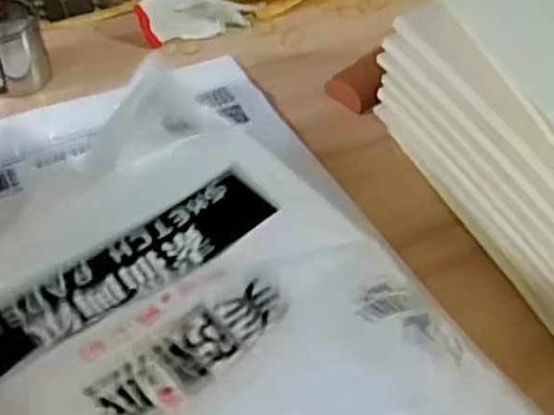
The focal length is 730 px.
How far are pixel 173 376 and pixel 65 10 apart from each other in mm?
681

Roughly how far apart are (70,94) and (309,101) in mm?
316

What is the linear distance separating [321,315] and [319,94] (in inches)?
19.43

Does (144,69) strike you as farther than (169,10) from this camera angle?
No

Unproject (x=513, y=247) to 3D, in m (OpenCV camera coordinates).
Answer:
(0.235, 0.040, 0.715)

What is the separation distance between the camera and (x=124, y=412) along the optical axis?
1.607 feet

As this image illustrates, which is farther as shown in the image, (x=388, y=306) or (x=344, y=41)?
(x=344, y=41)

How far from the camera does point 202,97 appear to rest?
2.994 feet

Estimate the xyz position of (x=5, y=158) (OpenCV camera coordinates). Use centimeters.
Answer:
(-30.7, -5.6, 84.9)

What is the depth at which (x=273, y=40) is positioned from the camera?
1.013 meters

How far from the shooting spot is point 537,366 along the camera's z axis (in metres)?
0.693

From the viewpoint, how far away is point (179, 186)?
2.141 ft

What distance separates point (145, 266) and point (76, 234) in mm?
64

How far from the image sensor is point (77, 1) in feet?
3.355

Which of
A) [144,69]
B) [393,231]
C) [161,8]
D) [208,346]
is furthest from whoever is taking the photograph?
[161,8]

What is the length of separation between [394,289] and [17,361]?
276 millimetres

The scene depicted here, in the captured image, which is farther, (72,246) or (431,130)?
(431,130)

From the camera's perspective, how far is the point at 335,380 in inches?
17.41

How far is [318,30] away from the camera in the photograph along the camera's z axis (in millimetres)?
1024

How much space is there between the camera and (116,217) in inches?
24.86

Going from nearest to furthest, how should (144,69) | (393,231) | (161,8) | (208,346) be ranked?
(208,346)
(144,69)
(393,231)
(161,8)

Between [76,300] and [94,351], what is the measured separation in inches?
2.50

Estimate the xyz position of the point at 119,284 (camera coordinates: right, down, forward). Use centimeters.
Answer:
(-12.6, 6.1, 59.9)
